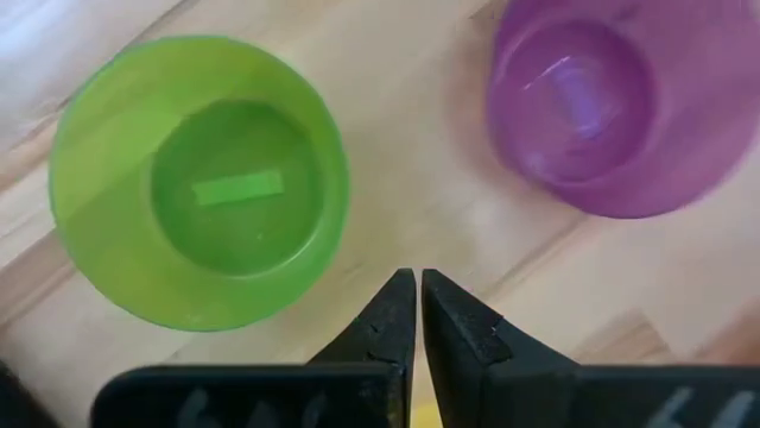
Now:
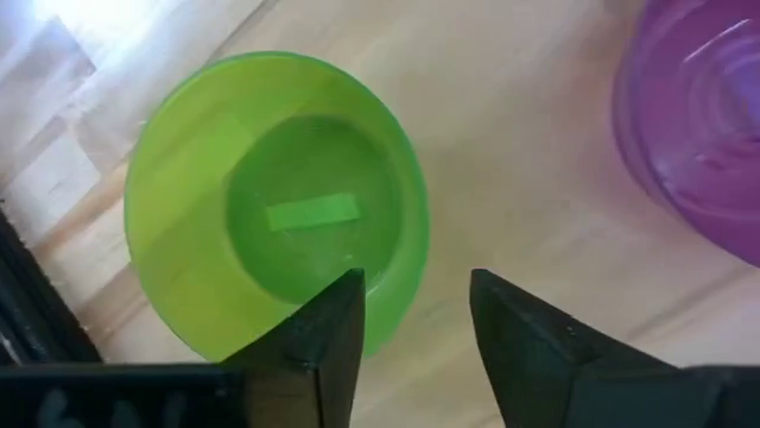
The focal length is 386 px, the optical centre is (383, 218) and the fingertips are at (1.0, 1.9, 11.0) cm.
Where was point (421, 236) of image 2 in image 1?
[339, 204]
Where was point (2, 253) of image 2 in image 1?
out of view
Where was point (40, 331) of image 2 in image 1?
out of view
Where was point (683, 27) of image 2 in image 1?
[521, 58]
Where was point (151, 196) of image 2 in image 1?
[78, 167]
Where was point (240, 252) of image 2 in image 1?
[165, 226]
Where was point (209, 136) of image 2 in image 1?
[137, 114]
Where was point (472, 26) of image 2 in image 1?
[379, 33]
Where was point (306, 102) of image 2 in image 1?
[237, 86]
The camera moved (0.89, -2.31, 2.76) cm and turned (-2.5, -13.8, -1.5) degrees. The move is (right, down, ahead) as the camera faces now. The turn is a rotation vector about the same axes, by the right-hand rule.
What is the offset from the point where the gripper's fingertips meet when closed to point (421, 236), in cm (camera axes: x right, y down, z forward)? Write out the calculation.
In image 1: (339, 204)
Lens distortion: small
Without the rotation = (339, 204) rotated by (2.5, 13.8, 1.5) degrees = (433, 187)
Shift in y = 187 − 236 = -49 px
Pixels from centre = 187 − 218 = -31 px
Depth = (focal length × move down − pixels from centre × move ahead) ÷ shift = (386 × (-2.31) − (-31) × 2.76) ÷ (-49) = (-891.66 − (-85.56)) ÷ (-49) = -806.1 ÷ (-49) = 16.5 cm
Right of the camera = (x − centre x) × depth ÷ focal length = (421 − 383) × 16.5 ÷ 386 = 1.6 cm
Down from the camera = (y − centre y) × depth ÷ focal length = (236 − 218) × 16.5 ÷ 386 = 0.8 cm
From the fingertips = (right, down, depth) − fingertips = (1.6, 0.8, 16.5) − (1.0, 1.9, 11.0) = (0.6, -1.1, 5.5) cm
Would closing now pinch that exact spot? no
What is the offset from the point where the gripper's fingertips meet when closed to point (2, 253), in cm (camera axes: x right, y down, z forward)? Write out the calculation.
In image 1: out of view, so can't triangulate
Estimated depth ≈ 21.3 cm
Right of the camera ≈ -21.2 cm
Down from the camera ≈ 2.0 cm
From the fingertips = (right, down, depth) − fingertips = (-21.2, 2.0, 21.3) − (1.0, 1.9, 11.0) = (-22.2, 0.1, 10.3) cm
Would closing now pinch that exact spot? no
